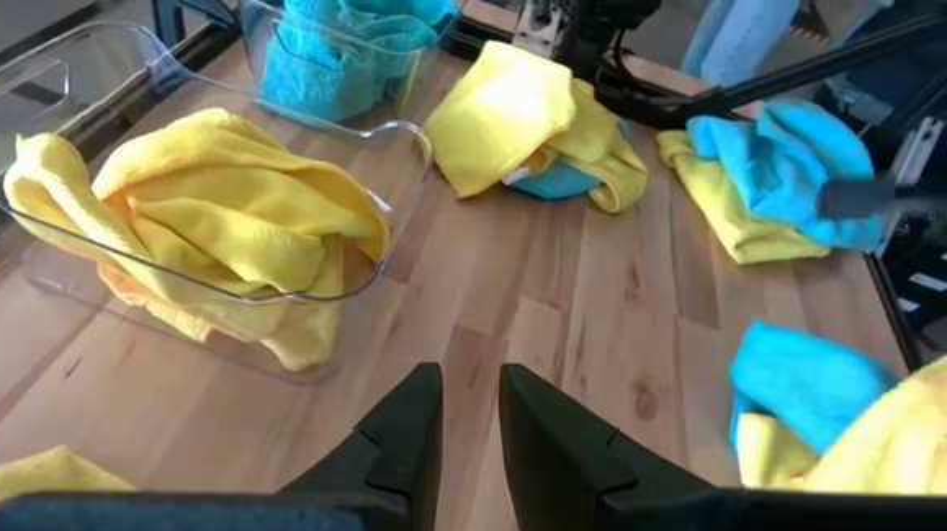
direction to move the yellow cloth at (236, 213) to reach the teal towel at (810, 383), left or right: right
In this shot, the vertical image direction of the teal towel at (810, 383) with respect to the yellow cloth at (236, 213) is down.
